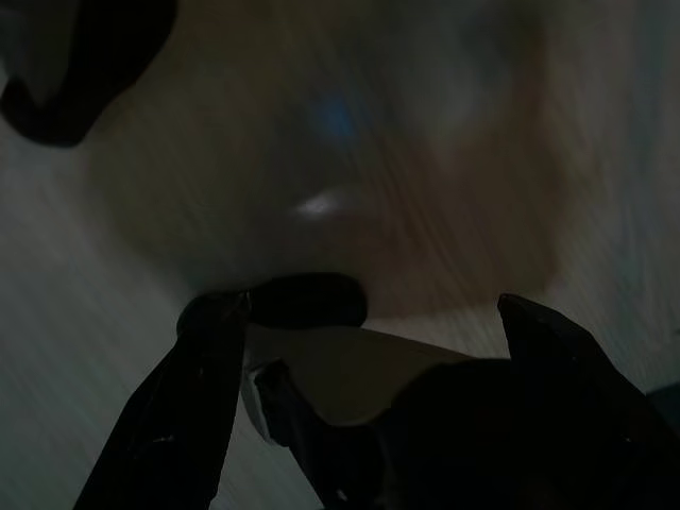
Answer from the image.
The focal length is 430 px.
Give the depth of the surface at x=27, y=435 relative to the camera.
453 mm
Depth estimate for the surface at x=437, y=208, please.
433 mm
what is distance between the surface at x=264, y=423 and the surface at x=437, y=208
266 mm
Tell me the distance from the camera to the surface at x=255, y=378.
272 mm
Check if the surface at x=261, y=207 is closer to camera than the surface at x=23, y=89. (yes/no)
No
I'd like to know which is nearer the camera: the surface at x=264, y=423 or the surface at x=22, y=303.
The surface at x=264, y=423
